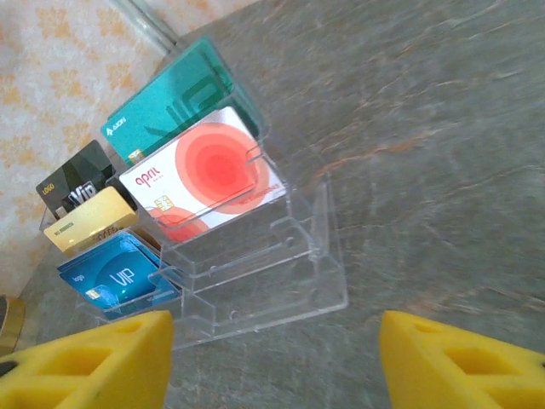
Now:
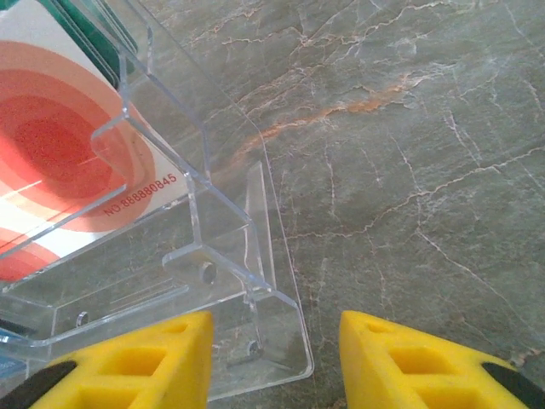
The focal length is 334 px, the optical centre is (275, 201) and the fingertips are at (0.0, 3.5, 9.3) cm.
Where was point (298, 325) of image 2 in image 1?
[340, 277]
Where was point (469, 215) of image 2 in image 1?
[455, 214]
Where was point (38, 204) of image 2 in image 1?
[206, 197]
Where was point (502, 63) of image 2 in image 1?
[486, 122]
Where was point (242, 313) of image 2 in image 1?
[307, 267]
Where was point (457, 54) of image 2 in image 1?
[460, 116]
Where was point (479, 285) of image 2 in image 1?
[457, 253]
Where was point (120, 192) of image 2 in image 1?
[250, 192]
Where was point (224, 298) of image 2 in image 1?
[297, 255]
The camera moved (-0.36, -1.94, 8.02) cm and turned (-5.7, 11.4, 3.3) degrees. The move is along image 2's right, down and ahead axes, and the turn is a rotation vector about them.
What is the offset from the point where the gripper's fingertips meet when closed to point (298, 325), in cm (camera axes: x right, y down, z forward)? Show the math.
In image 1: (340, 277)
Lens distortion: small
Without the rotation = (340, 277) rotated by (5.7, -11.4, -3.3) degrees = (275, 240)
Parallax in y = 240 - 325 = -85 px
Pixels from centre = 240 - 201 = 39 px
Depth = (focal length · move down - pixels from centre · move ahead) / parallax = (334 · (-1.94) - 39 · 8.02) / (-85) = (-647.96 - 312.78) / (-85) = -960.74 / (-85) = 11.3 cm
Right of the camera = (x - centre x) · depth / focal length = (298 - 275) · 11.3 / 334 = 0.8 cm
Down from the camera = (y - centre y) · depth / focal length = (325 - 201) · 11.3 / 334 = 4.2 cm
From the fingertips = (right, down, depth) - fingertips = (0.8, 4.2, 11.3) - (0.0, 3.5, 9.3) = (0.8, 0.7, 2.0) cm
Is that point where the fingertips would close? maybe
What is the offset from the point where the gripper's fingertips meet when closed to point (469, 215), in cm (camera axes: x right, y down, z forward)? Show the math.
In image 1: (455, 214)
Lens distortion: small
Without the rotation = (455, 214) rotated by (5.7, -11.4, -3.3) degrees = (376, 173)
Parallax in x = 376 - 469 = -93 px
Pixels from centre = 376 - 275 = 101 px
Depth = (focal length · move right - pixels from centre · move ahead) / parallax = (334 · (-0.36) - 101 · 8.02) / (-93) = (-120.24 - 810.02) / (-93) = -930.26 / (-93) = 10.0 cm
Right of the camera = (x - centre x) · depth / focal length = (469 - 275) · 10.0 / 334 = 5.8 cm
Down from the camera = (y - centre y) · depth / focal length = (215 - 201) · 10.0 / 334 = 0.4 cm
From the fingertips = (right, down, depth) - fingertips = (5.8, 0.4, 10.0) - (0.0, 3.5, 9.3) = (5.8, -3.1, 0.7) cm
Is that point where the fingertips would close? no
